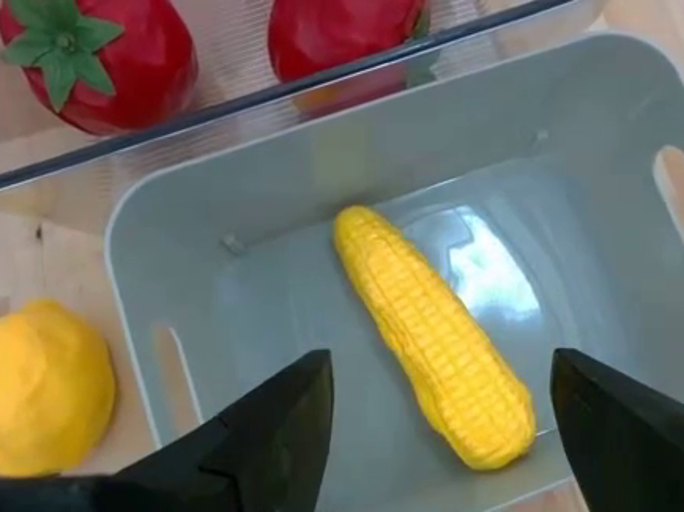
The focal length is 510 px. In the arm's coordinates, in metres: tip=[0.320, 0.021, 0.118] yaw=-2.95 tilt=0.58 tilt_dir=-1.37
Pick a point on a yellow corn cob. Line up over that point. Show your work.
Yellow corn cob: pixel (475, 402)
Where the gripper would land: (423, 388)
Offset right in the image ≈ 0.019 m
Offset up in the image ≈ -0.006 m
Image right, in the arm's axes = (cos(yaw), sin(yaw)) = (cos(-2.95), sin(-2.95)) = (-0.982, -0.190)
Image up, in the arm's axes = (-sin(yaw), cos(yaw)) = (0.190, -0.982)
Move = offset right · image right + offset up · image up = 0.019 · (-0.982, -0.190) + (-0.006) · (0.190, -0.982) = (-0.020, 0.002) m
Target = tip + move = (0.320, 0.021) + (-0.020, 0.002) = (0.300, 0.023) m
Distance to move = √((-0.020)² + 0.002²) = 0.02010 m
Lined up to begin with (within 0.02 m)? 0.02010 ≥ 0.02, so no
